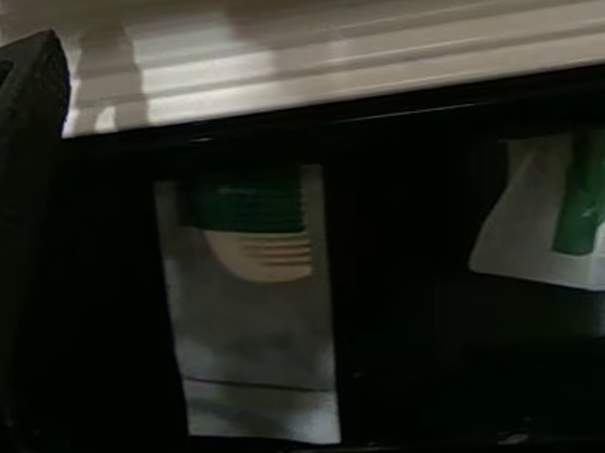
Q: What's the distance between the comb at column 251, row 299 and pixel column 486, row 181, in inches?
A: 2.5 inches
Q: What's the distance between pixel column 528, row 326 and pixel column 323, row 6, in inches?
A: 4.4 inches
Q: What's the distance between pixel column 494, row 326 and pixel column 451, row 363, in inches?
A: 0.6 inches
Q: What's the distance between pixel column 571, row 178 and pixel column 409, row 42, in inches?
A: 2.8 inches
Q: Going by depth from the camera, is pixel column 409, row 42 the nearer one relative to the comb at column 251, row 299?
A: yes
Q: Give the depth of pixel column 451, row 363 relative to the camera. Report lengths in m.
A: 0.238 meters
